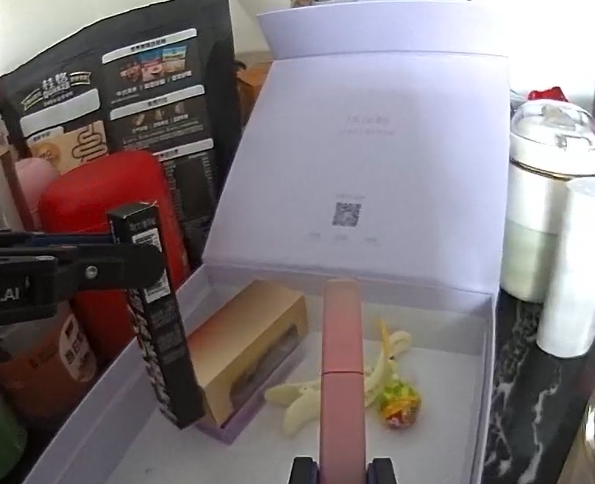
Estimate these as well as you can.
The surface at 558,102: how much farther than the surface at 217,355? Give it in inches. Round it.
Answer:
The surface at 558,102 sits 2 in further back.
What's the distance to the surface at 84,80 from the camera position? Give it in inches. Round it.
Answer:
I'd estimate 14 in.
Can you estimate how far the surface at 217,355 is from the surface at 92,184? Give it in inches. Round it.
Answer:
Straight line: 6 in.
Estimate depth: the surface at 92,184. Give it in inches. Round it.
Answer:
That's 11 in.
Need depth of the surface at 491,262 from the camera. Give it in inches. Round it.
Answer:
Approximately 11 in.
